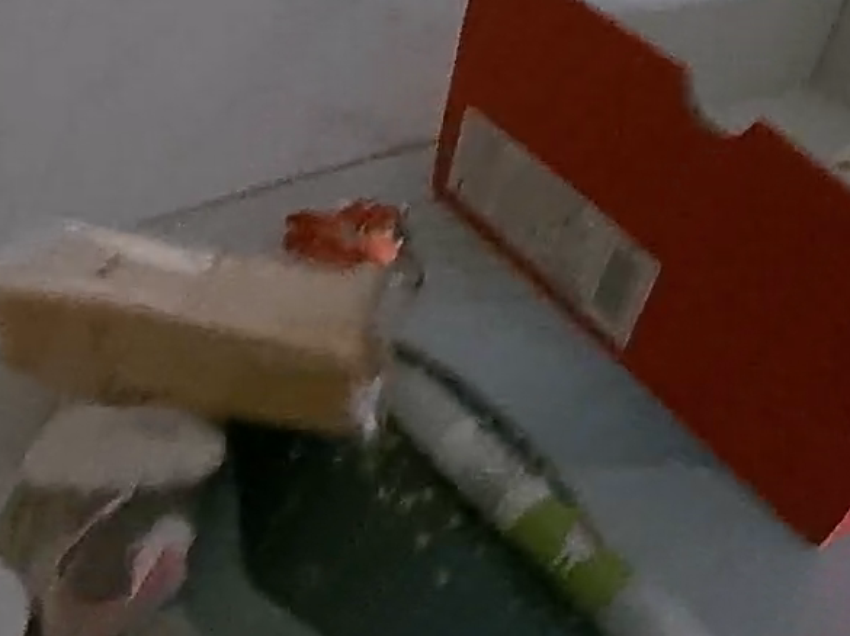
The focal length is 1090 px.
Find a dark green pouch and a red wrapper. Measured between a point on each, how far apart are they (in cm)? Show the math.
Dark green pouch: pixel (413, 594), depth ≈ 29.6 cm
Red wrapper: pixel (347, 231), depth ≈ 38.0 cm
Gap across the image ≈ 11.5 cm
Depth gap = 38.0 - 29.6 = 8.4 cm
Straight-line distance = sqrt(gap across the image^2 + depth gap^2) = sqrt(11.5^2 + 8.4^2) = 14.2 cm
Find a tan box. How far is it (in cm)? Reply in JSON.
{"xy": [195, 333], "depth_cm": 27.9}
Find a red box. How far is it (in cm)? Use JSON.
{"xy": [718, 289], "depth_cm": 32.5}
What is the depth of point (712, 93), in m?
0.503
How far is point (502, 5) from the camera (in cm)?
35.2
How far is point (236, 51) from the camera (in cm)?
47.6
